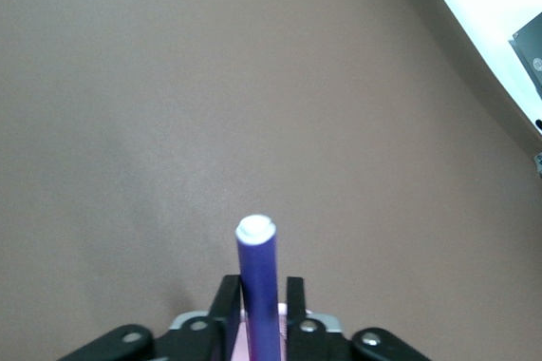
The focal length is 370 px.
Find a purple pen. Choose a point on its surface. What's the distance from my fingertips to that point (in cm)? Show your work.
Where the fingertips would meet: pixel (263, 299), depth ~ 16.4 cm
Purple pen: pixel (255, 232), depth ~ 13.2 cm
Ahead = object depth - fingertip depth = 13.2 - 16.4 = -3.2 cm
Right of the fingertips ~ -0.1 cm
Down from the fingertips ~ -3.6 cm
Distance = sqrt(ahead**2 + right**2 + down**2) = sqrt((-3.2)**2 + (-0.1)**2 + (-3.6)**2) = 4.8 cm
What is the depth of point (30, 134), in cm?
26.6
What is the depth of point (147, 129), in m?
0.293
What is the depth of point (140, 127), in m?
0.292
